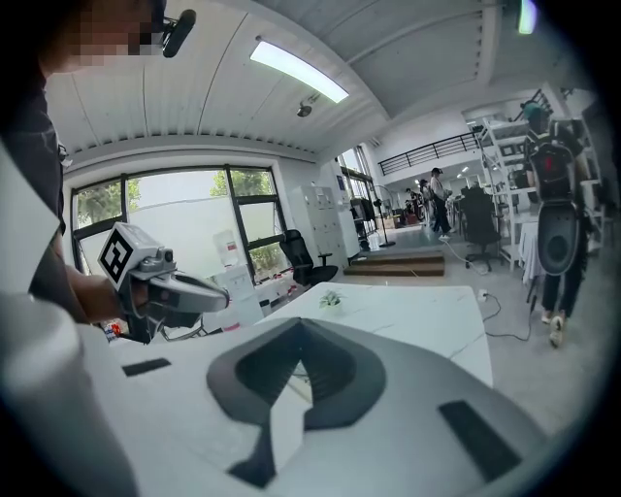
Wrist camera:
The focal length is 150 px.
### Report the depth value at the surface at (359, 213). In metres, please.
4.14

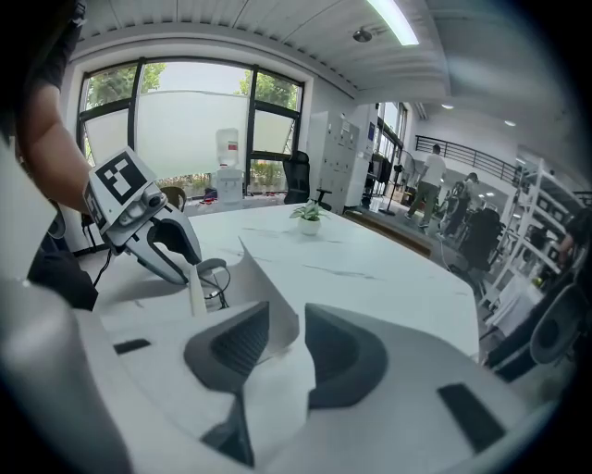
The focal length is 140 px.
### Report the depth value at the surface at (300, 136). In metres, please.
2.23

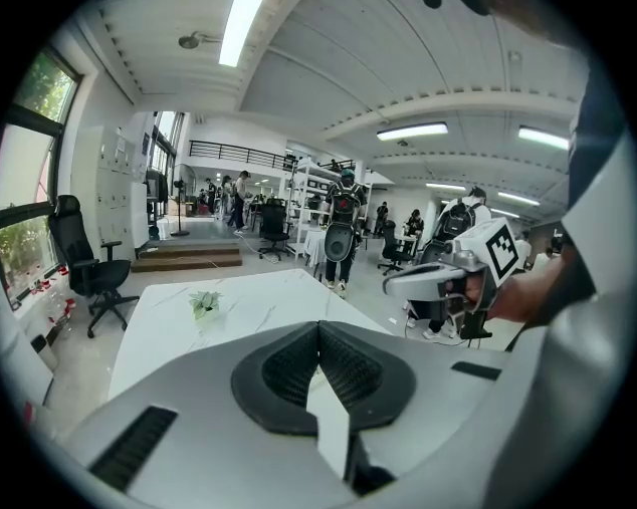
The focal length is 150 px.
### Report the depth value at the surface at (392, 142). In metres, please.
2.81

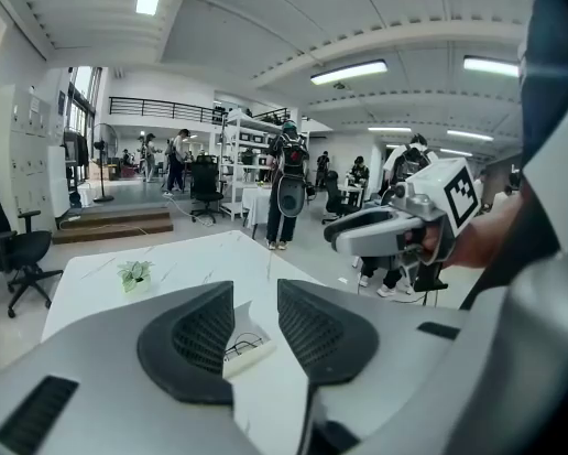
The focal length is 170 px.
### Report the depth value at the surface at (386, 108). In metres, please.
3.37

